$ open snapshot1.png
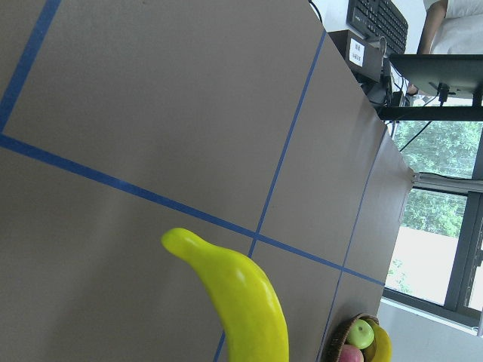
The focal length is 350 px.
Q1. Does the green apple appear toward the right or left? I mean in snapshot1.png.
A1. Right.

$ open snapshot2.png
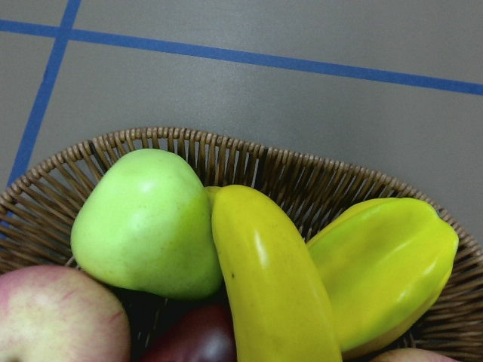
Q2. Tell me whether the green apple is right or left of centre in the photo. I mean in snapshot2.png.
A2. Left.

